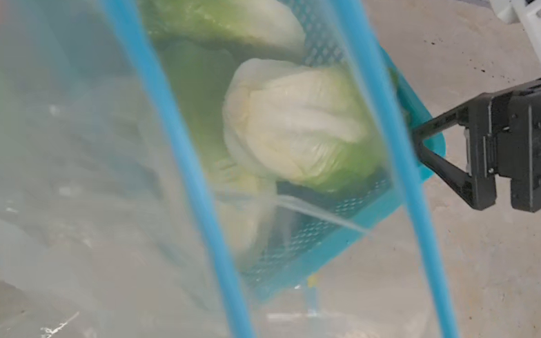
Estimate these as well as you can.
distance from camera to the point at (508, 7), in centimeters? 25.0 centimeters.
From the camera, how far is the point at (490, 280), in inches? 19.0 inches.
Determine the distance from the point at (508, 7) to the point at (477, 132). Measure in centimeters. 7.0 centimeters.
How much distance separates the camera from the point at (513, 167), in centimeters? 24.8 centimeters.
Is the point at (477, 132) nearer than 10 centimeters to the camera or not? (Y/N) N.
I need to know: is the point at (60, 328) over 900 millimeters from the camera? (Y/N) N.
